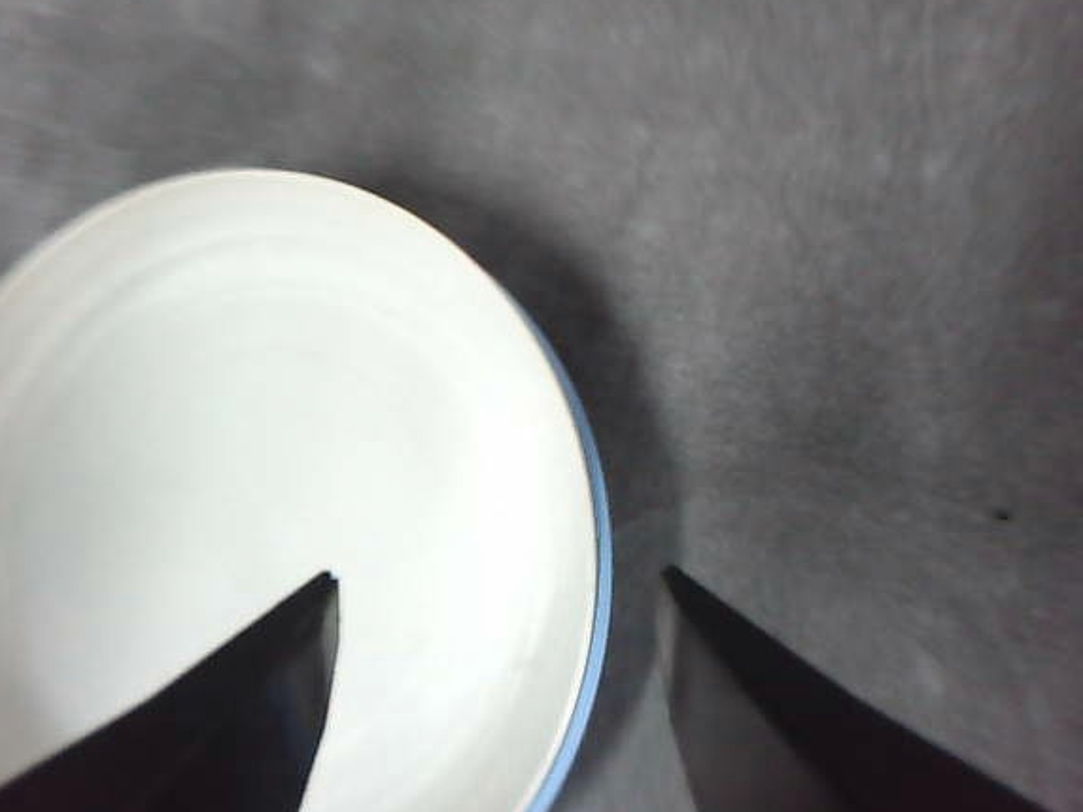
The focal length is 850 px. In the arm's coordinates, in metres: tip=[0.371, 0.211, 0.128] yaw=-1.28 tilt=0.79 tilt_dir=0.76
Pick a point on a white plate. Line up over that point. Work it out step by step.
White plate: at (248, 382)
Spot straight below the gripper: (625, 623)
Error right in the picture: about -0.115 m
Error up in the picture: about 0.071 m
Picture right, in the arm's axes = (cos(yaw), sin(yaw)) = (cos(-1.28), sin(-1.28)) = (0.287, -0.958)
Picture up, in the arm's axes = (-sin(yaw), cos(yaw)) = (0.958, 0.287)
Move = error right * picture right + error up * picture up = -0.115 * (0.287, -0.958) + 0.071 * (0.958, 0.287) = (0.035, 0.131) m
Target = tip + move = (0.371, 0.211) + (0.035, 0.131) = (0.406, 0.342) m
Distance to move = sqrt(0.035^2 + 0.131^2) = 0.136 m
Lined up already (within 0.02 m)? 0.136 >= 0.02, so no
